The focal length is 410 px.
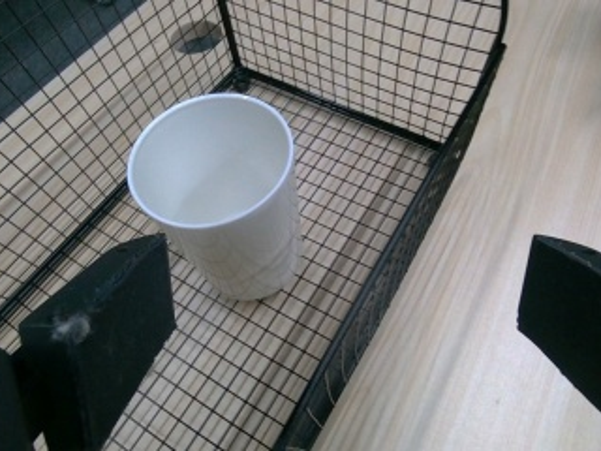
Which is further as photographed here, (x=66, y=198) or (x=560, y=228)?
(x=66, y=198)

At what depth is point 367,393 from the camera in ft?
0.745

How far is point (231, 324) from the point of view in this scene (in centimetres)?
24.9

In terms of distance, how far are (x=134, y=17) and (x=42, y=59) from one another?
4.100 ft

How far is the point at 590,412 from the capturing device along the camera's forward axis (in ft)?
0.701

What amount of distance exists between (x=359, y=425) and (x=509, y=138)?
23.5 cm

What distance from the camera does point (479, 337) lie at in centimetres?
23.7

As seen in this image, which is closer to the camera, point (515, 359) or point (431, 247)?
point (515, 359)

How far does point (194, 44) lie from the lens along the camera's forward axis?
395mm

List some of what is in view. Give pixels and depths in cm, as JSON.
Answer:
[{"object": "cup", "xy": [226, 205], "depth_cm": 26.5}]

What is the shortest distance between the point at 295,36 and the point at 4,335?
0.333 meters

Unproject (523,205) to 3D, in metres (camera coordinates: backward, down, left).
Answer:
(-0.279, -0.014, -0.155)

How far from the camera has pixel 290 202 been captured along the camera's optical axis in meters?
0.185

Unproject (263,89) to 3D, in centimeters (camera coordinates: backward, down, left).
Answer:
(-34.7, -11.6, 3.1)

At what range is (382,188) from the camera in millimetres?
292

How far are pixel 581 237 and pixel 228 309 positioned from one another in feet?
0.769

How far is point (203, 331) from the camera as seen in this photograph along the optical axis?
0.246 meters

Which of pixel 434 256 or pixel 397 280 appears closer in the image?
pixel 397 280
